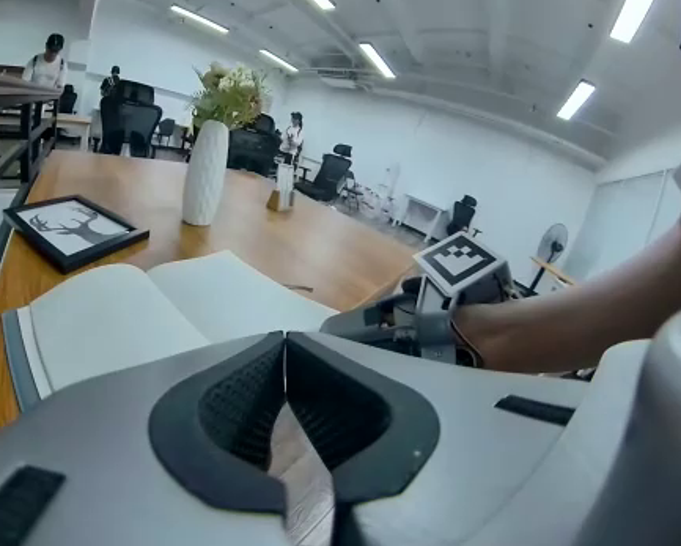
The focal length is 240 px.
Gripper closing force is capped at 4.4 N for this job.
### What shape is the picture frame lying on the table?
The frame is rectangular.

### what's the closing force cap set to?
4.4 N

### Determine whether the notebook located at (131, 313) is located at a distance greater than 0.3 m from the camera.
nope

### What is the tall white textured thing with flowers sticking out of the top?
It's a vase.

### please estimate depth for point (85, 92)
Roughly 1.86 m from the viewpoint.

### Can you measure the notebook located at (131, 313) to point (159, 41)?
Around 5.88 m.

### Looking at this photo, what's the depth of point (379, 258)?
Somewhere near 0.66 m.

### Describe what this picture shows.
A wrist or gripper camera looks over a wooden table with an open blank book, a framed deer picture and a vase of flowers, with an arm holding a device with a black and white marker on the right and office chairs and people in the background.

